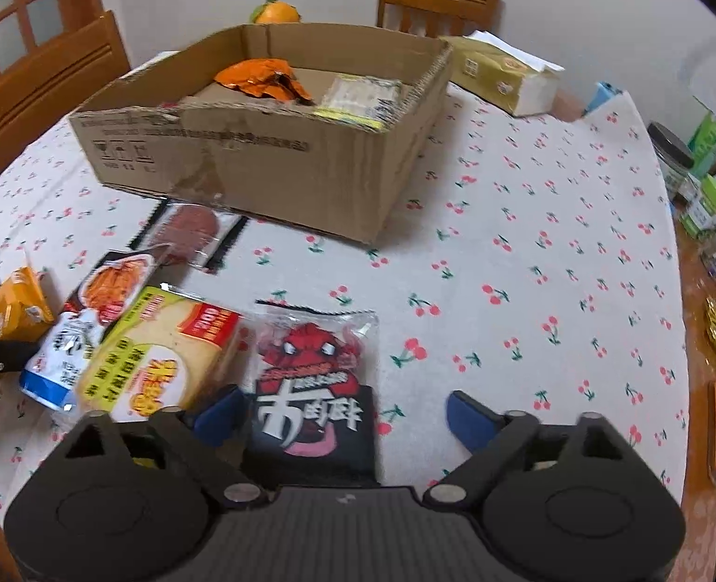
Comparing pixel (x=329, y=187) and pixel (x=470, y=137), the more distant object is pixel (x=470, y=137).
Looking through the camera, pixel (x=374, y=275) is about 19.6 centimeters away.
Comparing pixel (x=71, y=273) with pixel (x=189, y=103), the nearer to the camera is pixel (x=71, y=273).
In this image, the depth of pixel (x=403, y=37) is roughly 29.0 centimeters.
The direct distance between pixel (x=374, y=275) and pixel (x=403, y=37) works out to 27.5 centimeters.
